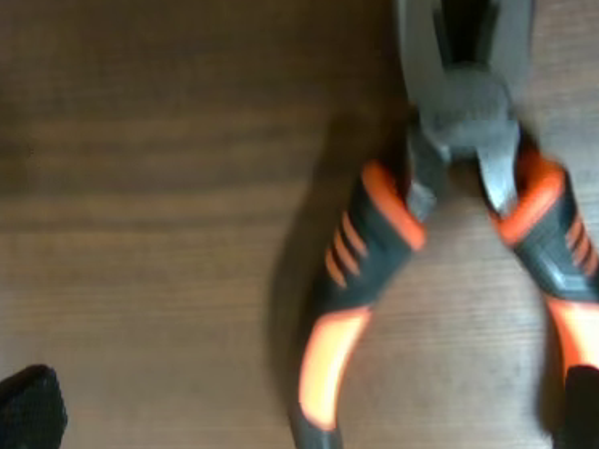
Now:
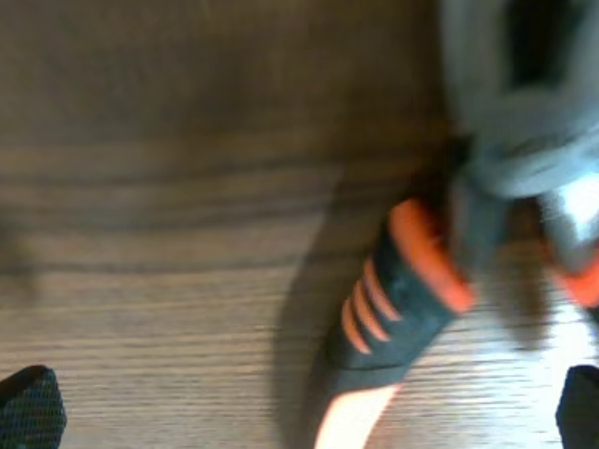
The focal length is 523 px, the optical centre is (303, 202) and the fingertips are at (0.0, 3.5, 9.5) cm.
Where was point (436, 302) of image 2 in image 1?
[397, 239]
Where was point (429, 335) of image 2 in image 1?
[393, 269]
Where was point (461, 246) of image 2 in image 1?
[415, 194]
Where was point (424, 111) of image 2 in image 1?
[383, 92]
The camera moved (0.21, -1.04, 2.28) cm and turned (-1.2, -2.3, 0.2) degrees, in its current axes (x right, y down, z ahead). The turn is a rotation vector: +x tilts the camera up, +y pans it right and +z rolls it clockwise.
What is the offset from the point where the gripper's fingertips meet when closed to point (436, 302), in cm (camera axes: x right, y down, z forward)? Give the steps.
Match in image 1: (397, 239)
Lens distortion: small
Without the rotation = (397, 239) rotated by (1.2, 2.3, -0.2) degrees = (419, 228)
Shift in y = 228 - 302 = -74 px
Pixels from centre = 228 - 202 = 26 px
Depth = (focal length * move down - pixels from centre * move ahead) / shift = (523 * (-1.04) - 26 * 2.28) / (-74) = (-543.92 - 59.28) / (-74) = -603.2 / (-74) = 8.2 cm
Right of the camera = (x - centre x) * depth / focal length = (436 - 303) * 8.2 / 523 = 2.1 cm
Down from the camera = (y - centre y) * depth / focal length = (302 - 202) * 8.2 / 523 = 1.6 cm
Offset = (right, down, depth) - fingertips = (2.1, 1.6, 8.2) - (0.0, 3.5, 9.5) = (2.1, -1.9, -1.3) cm
Between the fingers? no
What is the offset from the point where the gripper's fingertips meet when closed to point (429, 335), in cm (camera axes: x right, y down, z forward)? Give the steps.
Match in image 1: (393, 269)
Lens distortion: small
Without the rotation = (393, 269) rotated by (1.2, 2.3, -0.2) degrees = (415, 258)
Shift in y = 258 - 335 = -77 px
Pixels from centre = 258 - 202 = 56 px
Depth = (focal length * move down - pixels from centre * move ahead) / shift = (523 * (-1.04) - 56 * 2.28) / (-77) = (-543.92 - 127.68) / (-77) = -671.6 / (-77) = 8.7 cm
Right of the camera = (x - centre x) * depth / focal length = (429 - 303) * 8.7 / 523 = 2.1 cm
Down from the camera = (y - centre y) * depth / focal length = (335 - 202) * 8.7 / 523 = 2.2 cm
Offset = (right, down, depth) - fingertips = (2.1, 2.2, 8.7) - (0.0, 3.5, 9.5) = (2.1, -1.3, -0.8) cm
Between the fingers? maybe
